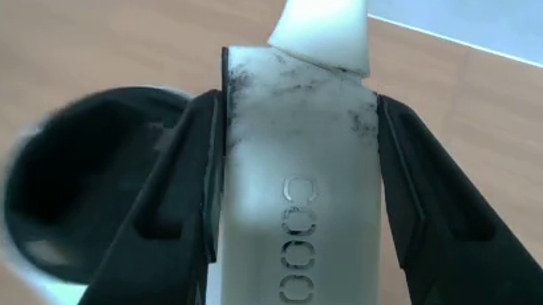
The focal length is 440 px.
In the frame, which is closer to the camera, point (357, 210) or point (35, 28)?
point (357, 210)

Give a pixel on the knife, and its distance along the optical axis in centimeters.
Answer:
[303,187], 12.6 centimeters

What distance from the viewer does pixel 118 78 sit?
62.4 centimetres

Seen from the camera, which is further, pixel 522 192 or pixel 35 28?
pixel 35 28

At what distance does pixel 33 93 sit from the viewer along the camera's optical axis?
2.019ft

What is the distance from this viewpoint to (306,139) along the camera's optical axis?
0.417ft

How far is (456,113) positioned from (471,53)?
0.106 m

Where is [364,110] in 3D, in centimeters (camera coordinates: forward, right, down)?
(12.9, 2.8, -1.3)

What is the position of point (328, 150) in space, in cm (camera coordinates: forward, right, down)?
(12.7, 1.7, -0.1)

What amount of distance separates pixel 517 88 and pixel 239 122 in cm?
58.1

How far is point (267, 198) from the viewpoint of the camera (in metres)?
0.125

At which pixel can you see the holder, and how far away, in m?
[90, 194], 0.289 m

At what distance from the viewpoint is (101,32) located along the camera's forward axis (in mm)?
697

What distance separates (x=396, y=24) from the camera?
649 mm

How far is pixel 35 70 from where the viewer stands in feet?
2.117

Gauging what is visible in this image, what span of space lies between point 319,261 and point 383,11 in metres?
0.592

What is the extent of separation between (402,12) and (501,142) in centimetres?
23.0

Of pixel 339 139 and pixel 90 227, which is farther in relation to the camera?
pixel 90 227

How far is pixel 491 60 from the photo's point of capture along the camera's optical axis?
61.1cm
